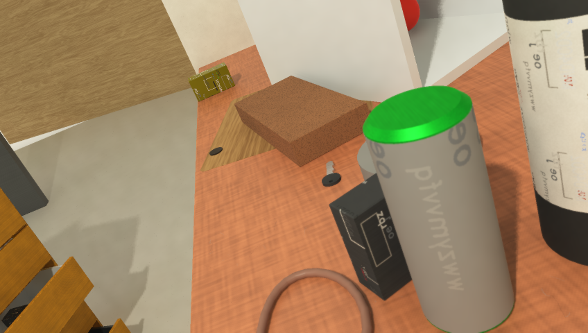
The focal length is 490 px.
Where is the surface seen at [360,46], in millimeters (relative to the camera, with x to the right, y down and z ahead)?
(79, -143, 581)

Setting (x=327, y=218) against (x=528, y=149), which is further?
(x=327, y=218)

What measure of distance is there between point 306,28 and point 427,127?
1.521 feet

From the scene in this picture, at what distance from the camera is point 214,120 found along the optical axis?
79.1 centimetres

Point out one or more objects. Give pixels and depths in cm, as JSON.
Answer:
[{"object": "key", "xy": [331, 175], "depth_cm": 48.4}, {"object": "can", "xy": [442, 206], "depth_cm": 23.1}, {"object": "box", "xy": [303, 118], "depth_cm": 56.4}]

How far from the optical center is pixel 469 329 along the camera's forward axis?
0.877ft

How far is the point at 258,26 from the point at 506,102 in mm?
393

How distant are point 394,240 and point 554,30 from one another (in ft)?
0.491

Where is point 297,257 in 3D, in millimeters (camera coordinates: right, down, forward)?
(3, 74, 394)

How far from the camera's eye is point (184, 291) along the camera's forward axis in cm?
179.8

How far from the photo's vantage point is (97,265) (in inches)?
87.49

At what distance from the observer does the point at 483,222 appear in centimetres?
24.1

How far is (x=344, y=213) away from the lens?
0.298 meters

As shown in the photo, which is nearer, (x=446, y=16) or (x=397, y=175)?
(x=397, y=175)

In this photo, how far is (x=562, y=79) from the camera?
0.235m

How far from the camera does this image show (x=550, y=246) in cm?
30.7

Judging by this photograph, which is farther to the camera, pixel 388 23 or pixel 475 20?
pixel 475 20

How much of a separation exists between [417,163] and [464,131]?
0.025 metres
